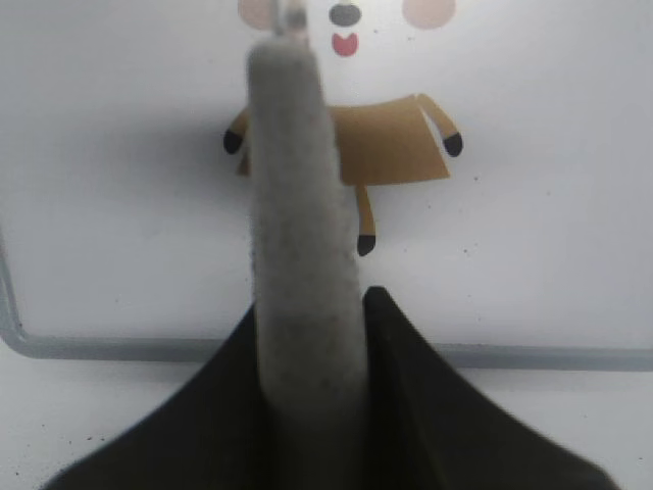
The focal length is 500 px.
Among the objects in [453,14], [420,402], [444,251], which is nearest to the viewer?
[420,402]

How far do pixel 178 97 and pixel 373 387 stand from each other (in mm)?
95

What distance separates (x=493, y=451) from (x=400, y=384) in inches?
0.79

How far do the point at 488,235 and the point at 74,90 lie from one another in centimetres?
12.7

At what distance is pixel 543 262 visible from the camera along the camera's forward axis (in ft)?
0.50

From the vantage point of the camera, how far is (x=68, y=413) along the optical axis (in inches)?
7.42

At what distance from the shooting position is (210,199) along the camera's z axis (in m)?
0.15

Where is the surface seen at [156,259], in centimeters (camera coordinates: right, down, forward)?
(-5.4, 1.1, 15.9)

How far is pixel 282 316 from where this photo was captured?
0.09 meters

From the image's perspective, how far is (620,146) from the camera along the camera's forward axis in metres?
0.14

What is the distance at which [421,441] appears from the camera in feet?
0.21

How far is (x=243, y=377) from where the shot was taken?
8.2cm

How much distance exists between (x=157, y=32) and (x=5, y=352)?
12.8 cm

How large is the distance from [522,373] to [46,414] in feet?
0.57

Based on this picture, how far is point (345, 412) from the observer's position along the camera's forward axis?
0.273 feet

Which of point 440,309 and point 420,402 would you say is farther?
point 440,309

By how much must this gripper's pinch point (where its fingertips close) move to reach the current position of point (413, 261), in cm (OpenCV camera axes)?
(2.7, -1.4, 3.3)

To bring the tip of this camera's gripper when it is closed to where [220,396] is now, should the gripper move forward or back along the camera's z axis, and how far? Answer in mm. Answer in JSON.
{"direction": "back", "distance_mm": 45}

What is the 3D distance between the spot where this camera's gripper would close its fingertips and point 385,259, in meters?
0.04

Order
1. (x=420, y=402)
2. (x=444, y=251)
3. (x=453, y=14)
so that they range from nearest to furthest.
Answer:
(x=420, y=402), (x=453, y=14), (x=444, y=251)

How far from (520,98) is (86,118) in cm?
12.2

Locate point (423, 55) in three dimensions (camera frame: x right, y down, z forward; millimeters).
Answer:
(25, -46, 134)

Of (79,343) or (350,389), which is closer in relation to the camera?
(350,389)

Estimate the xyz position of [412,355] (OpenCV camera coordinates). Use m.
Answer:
(0.015, 0.023, 0.088)

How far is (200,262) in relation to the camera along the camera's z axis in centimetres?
15.8

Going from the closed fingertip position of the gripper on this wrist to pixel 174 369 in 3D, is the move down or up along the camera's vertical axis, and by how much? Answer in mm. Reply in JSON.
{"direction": "down", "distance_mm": 25}

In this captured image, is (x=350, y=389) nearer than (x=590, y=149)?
Yes
